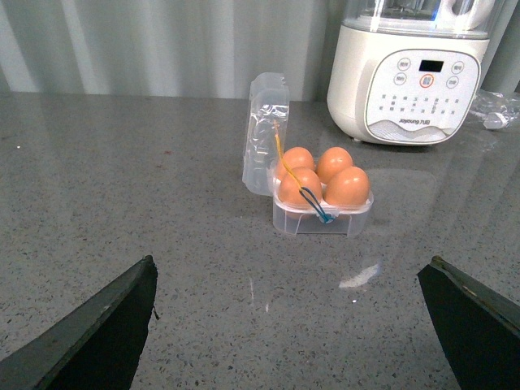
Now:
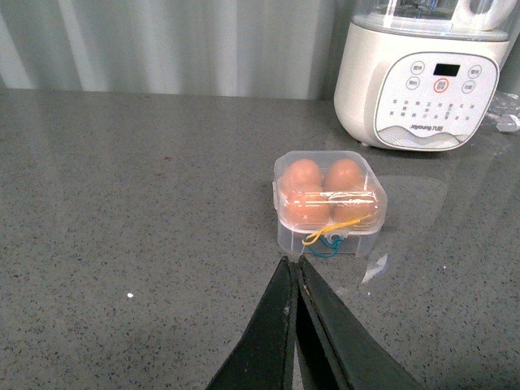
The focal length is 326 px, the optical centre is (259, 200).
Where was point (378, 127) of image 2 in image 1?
[368, 122]
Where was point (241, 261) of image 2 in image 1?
[238, 240]
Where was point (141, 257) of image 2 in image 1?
[144, 237]
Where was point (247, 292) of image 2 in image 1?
[244, 267]
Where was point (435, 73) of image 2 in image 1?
[420, 69]
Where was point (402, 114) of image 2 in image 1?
[391, 109]
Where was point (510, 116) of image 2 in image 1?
[496, 114]
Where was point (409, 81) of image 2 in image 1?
[396, 77]
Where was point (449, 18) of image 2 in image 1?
[433, 19]
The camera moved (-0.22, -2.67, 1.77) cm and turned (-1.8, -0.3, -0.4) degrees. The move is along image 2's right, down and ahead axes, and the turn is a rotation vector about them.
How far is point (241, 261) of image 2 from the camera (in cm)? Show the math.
Same point in image 1: (238, 240)
Lens distortion: small
With the camera's turn undone = (238, 240) rotated by (1.8, 0.3, 0.4) degrees = (240, 229)
Parallax in y = 229 - 261 = -32 px
Pixels from centre = 229 - 200 = 29 px
Depth = (focal length · move down - pixels from centre · move ahead) / parallax = (326 · (-2.67) - 29 · 1.77) / (-32) = (-870.42 - 51.33) / (-32) = -921.75 / (-32) = 28.8 cm
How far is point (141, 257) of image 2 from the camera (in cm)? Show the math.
Same point in image 1: (144, 237)
Lens distortion: small
With the camera's turn undone = (144, 237) rotated by (1.8, 0.3, 0.4) degrees = (146, 226)
Parallax in y = 226 - 257 = -31 px
Pixels from centre = 226 - 200 = 26 px
Depth = (focal length · move down - pixels from centre · move ahead) / parallax = (326 · (-2.67) - 26 · 1.77) / (-31) = (-870.42 - 46.02) / (-31) = -916.44 / (-31) = 29.6 cm
